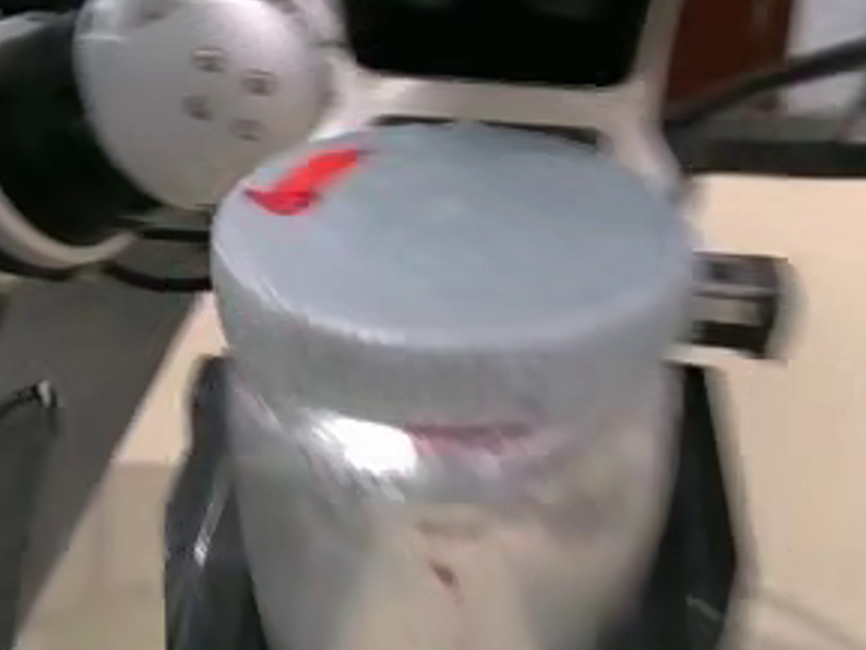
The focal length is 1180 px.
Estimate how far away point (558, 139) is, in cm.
14.1
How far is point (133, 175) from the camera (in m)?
0.27
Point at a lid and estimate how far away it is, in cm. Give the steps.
Position in the image: (409, 274)
Edges: (214, 277), (690, 277)
Apparent span = 690 - 214 = 476 px
Actual span ≈ 4.0 cm
Depth = focal length · actual span / apparent span = 1180 · 4.0 / 476 = 9.9 cm
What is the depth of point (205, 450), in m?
0.12
